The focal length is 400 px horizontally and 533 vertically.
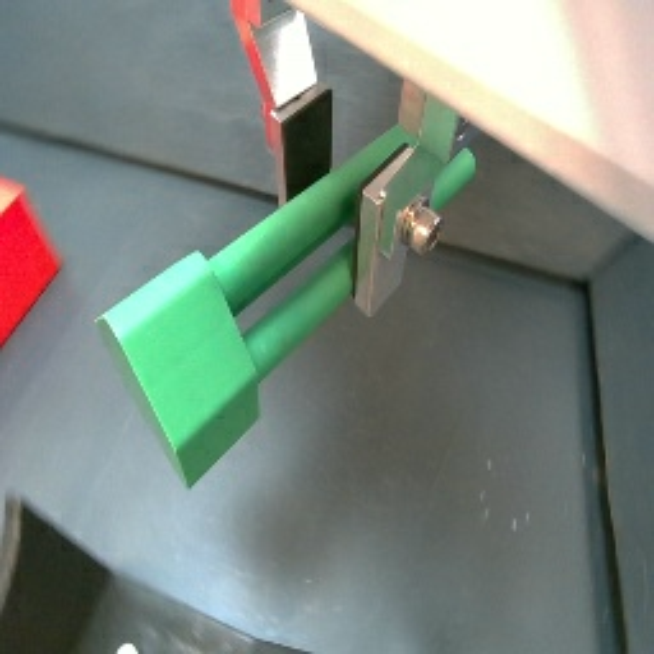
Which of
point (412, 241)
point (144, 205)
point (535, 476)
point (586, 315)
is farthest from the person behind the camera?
point (144, 205)

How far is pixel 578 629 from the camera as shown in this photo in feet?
0.572

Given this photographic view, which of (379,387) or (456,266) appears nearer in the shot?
(379,387)

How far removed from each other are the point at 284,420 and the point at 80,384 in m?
0.123

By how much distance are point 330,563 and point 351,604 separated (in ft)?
0.053

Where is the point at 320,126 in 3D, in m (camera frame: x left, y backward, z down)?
(0.000, -0.136, -0.051)

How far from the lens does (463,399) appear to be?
22.7 centimetres

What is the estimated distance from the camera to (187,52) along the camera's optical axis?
0.985ft

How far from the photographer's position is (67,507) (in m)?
0.201

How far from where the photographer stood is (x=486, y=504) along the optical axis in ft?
0.655

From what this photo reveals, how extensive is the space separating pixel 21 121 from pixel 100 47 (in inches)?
3.86

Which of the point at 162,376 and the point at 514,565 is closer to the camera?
the point at 162,376

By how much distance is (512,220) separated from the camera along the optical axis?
26.1 cm

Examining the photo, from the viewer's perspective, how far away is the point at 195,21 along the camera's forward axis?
0.296 meters

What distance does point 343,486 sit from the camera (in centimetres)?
20.5

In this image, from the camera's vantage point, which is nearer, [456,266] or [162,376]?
[162,376]

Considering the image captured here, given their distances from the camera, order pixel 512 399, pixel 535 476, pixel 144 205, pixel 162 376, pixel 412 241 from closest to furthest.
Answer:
pixel 162 376 < pixel 412 241 < pixel 535 476 < pixel 512 399 < pixel 144 205

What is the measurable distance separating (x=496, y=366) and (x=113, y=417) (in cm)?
22.4

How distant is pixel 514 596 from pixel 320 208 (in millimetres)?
160

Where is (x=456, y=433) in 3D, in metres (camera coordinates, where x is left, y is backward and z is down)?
(-0.075, -0.218, 0.044)

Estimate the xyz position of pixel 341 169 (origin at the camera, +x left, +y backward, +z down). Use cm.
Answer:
(-0.7, -13.1, -3.9)

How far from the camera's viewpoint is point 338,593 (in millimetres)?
182

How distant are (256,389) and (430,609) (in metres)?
0.129
